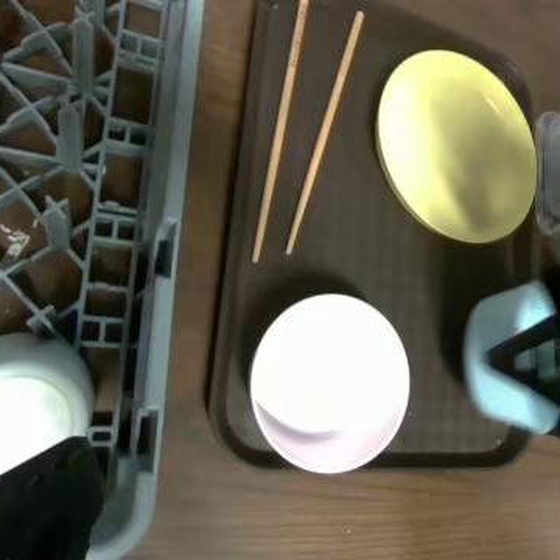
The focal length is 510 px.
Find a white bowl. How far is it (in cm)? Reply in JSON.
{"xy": [332, 366], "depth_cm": 38.8}
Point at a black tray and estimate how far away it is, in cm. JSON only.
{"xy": [369, 255], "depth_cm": 42.6}
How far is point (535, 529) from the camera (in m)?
0.46
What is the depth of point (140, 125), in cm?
34.5
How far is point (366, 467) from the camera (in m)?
0.40
